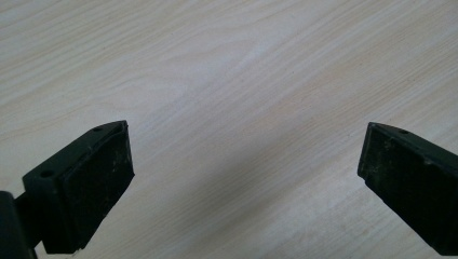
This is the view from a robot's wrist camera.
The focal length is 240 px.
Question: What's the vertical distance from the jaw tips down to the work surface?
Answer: 56 mm

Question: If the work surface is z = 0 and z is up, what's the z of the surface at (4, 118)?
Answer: 0 mm

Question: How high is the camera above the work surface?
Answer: 165 mm

